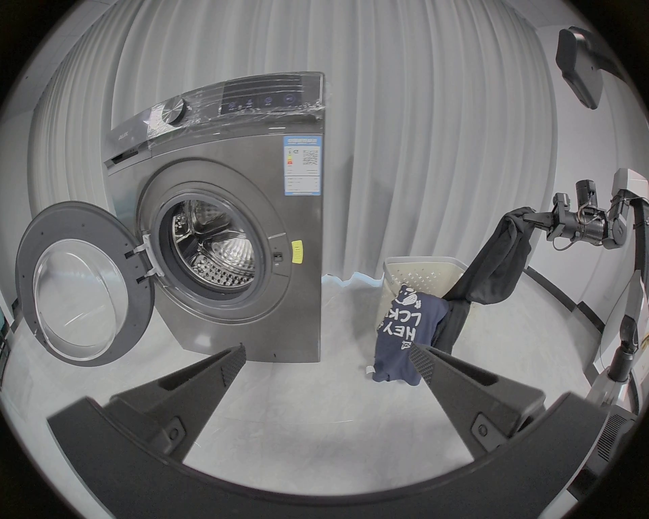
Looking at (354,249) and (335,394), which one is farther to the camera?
(354,249)

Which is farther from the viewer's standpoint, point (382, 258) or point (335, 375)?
point (382, 258)

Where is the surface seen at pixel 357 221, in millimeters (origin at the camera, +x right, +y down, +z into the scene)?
(181, -209, 950)

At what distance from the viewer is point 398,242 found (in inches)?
39.64

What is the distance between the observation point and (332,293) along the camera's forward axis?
1013 mm

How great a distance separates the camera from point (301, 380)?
0.55m

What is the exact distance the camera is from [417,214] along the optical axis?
2.962 ft

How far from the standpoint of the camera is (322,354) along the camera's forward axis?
0.66 meters

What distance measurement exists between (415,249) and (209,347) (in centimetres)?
115.8

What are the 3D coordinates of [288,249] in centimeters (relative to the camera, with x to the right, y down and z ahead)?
(-7.8, -2.0, 38.2)

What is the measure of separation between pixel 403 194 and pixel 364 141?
359 millimetres

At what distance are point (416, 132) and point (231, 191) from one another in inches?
36.98

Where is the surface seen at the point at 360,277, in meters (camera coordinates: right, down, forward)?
(0.242, 0.127, 1.157)

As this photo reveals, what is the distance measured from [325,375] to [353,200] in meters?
0.79

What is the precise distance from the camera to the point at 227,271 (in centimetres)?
61.2

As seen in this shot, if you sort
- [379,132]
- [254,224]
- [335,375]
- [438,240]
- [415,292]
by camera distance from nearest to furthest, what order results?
[254,224] < [415,292] < [335,375] < [379,132] < [438,240]

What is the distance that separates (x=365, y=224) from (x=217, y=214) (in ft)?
2.50

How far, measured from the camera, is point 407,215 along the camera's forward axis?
0.94m

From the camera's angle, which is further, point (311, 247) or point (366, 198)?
point (366, 198)

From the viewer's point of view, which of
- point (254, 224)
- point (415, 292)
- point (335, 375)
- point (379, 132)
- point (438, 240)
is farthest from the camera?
point (438, 240)

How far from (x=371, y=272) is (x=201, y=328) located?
0.95m

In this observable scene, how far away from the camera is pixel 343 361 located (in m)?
0.63

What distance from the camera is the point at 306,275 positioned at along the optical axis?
0.41 m
